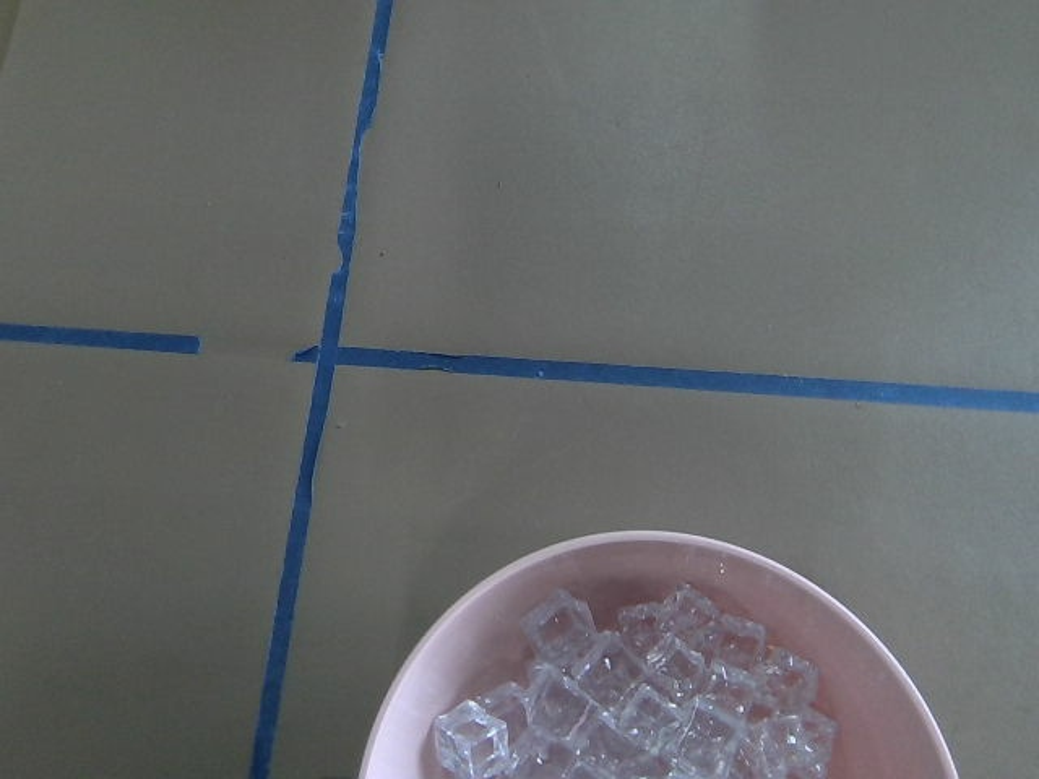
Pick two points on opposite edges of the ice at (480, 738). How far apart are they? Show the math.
Real span: about 2.9 cm
Endpoints: (436, 746), (506, 734)
Apparent span = sqrt((506 - 436)^2 + (746 - 734)^2) = 71 px
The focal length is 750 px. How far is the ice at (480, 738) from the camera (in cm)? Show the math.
Depth = focal length * real span / apparent span = 750 * 2.9 / 71 = 30.6 cm
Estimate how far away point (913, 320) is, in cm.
36.8
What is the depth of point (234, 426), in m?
0.392
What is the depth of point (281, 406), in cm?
39.1
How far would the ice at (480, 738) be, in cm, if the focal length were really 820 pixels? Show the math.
Depth = focal length * real span / apparent span = 820 * 2.9 / 71 = 33.5 cm
